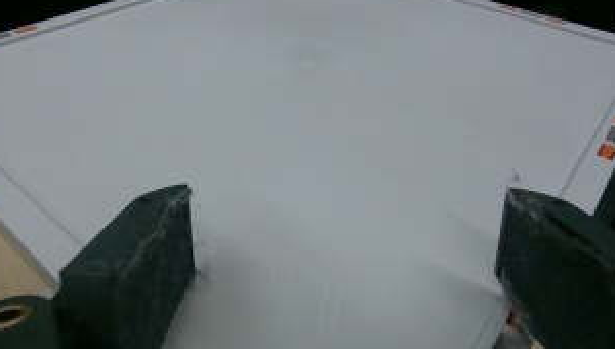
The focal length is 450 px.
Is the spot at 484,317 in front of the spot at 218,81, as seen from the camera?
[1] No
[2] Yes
2

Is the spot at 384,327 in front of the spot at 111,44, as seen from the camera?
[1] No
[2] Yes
2

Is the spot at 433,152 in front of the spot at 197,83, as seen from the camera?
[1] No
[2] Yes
2

